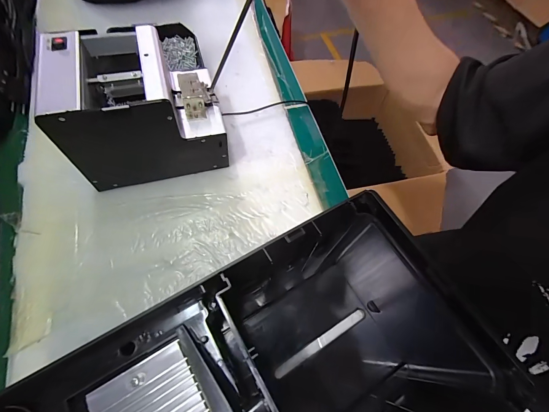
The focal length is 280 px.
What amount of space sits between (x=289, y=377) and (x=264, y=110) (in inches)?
15.13

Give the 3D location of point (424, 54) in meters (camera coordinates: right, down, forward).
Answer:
(0.148, -0.150, 0.279)

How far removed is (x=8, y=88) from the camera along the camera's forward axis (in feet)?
1.434

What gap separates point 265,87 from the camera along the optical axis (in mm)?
500

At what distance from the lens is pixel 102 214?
370 millimetres

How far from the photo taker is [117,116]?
0.944 feet

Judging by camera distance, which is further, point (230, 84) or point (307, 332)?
point (230, 84)

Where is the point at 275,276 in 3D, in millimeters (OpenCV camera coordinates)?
(1, 85, 340)

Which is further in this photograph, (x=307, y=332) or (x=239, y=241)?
(x=239, y=241)

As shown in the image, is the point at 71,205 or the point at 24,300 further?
the point at 71,205

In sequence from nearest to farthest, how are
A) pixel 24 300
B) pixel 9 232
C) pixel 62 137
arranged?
pixel 62 137, pixel 24 300, pixel 9 232

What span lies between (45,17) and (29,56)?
161 mm

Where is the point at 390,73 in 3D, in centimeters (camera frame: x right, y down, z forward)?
(12.2, -13.9, 29.7)

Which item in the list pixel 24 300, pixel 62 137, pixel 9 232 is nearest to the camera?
pixel 62 137

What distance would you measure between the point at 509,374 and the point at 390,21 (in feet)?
0.987

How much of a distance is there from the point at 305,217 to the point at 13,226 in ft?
1.222

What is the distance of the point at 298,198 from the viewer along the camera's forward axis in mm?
407

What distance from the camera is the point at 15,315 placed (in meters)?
0.316

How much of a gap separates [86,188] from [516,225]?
49.6 cm

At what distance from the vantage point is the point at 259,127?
0.461 metres

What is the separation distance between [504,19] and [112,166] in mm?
2577

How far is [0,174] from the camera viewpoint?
402mm

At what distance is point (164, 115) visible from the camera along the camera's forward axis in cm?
30.3
